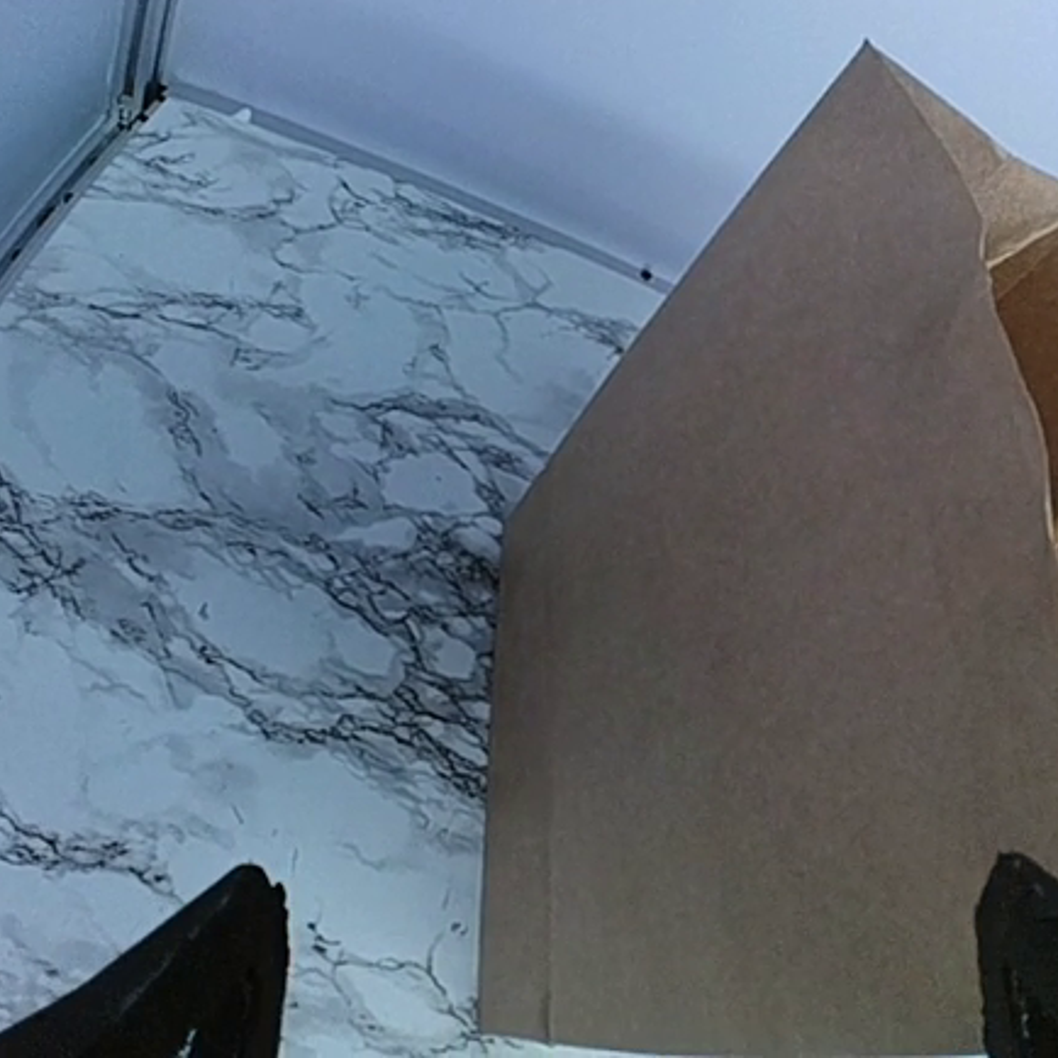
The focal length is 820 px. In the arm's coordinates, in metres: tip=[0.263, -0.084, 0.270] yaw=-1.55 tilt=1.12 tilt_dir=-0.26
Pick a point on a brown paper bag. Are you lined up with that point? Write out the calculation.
Brown paper bag: pixel (810, 674)
Where the gripper would land if lowered straight down: (310, 950)
Offset right in the picture ≈ 0.070 m
Offset up in the picture ≈ 0.061 m
Picture right, in the arm's axes = (cos(yaw), sin(yaw)) = (cos(-1.55), sin(-1.55)) = (0.021, -1.000)
Picture up, in the arm's axes = (-sin(yaw), cos(yaw)) = (1.000, 0.021)
Move = offset right × picture right + offset up × picture up = 0.070 × (0.021, -1.000) + 0.061 × (1.000, 0.021) = (0.062, -0.069) m
Goal = tip + move = (0.263, -0.084) + (0.062, -0.069) = (0.325, -0.153) m
Length of the move = √(0.062² + (-0.069)²) = 0.093 m
Lined up (within 0.02 m)? 0.093 ≥ 0.02, so no
